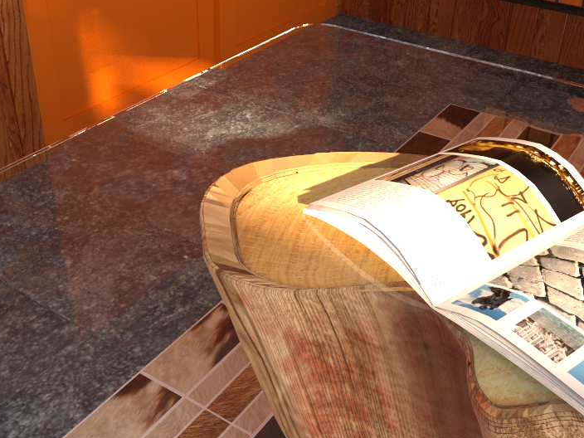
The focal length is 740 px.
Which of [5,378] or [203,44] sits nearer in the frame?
[5,378]

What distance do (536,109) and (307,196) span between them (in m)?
0.45

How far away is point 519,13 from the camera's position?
3009 millimetres

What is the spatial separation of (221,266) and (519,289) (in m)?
0.30

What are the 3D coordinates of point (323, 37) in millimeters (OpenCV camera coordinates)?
(59, -342, 1371)

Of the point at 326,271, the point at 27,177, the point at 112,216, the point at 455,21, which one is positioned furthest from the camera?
the point at 455,21

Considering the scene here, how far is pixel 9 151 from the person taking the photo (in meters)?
2.08

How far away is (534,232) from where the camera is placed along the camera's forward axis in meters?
0.83

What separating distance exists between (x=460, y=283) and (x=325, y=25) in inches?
32.0

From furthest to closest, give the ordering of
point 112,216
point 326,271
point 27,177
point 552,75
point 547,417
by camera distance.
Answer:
point 552,75
point 27,177
point 112,216
point 326,271
point 547,417

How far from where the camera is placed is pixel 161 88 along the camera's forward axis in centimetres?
261

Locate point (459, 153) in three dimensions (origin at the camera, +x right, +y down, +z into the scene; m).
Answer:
(0.21, -0.08, 0.94)

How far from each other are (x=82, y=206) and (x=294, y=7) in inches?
96.9

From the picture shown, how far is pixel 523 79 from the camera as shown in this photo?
123 cm

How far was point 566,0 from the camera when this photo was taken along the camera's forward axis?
8.45 ft

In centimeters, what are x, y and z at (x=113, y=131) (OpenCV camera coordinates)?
(-25, -12, 103)

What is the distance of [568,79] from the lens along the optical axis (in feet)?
9.45

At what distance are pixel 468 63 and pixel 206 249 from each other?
0.70m

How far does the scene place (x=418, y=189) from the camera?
2.74 feet

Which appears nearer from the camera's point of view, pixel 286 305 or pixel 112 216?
pixel 286 305

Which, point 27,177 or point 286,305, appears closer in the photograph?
point 286,305

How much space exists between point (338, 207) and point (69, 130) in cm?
169

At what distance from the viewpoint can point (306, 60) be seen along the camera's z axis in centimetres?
127
